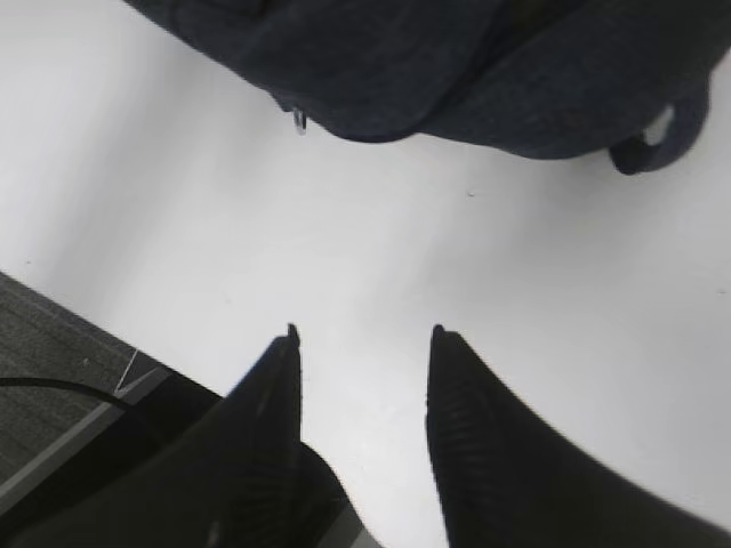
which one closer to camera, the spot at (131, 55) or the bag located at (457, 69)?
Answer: bag located at (457, 69)
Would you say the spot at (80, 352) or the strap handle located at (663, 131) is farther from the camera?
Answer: spot at (80, 352)
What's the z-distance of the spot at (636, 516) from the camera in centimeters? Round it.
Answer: 6
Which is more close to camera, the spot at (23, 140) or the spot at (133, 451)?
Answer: spot at (23, 140)
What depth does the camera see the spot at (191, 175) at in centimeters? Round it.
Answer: 30
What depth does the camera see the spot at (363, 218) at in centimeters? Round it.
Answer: 28
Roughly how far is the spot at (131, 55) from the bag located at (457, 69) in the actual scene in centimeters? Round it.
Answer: 24
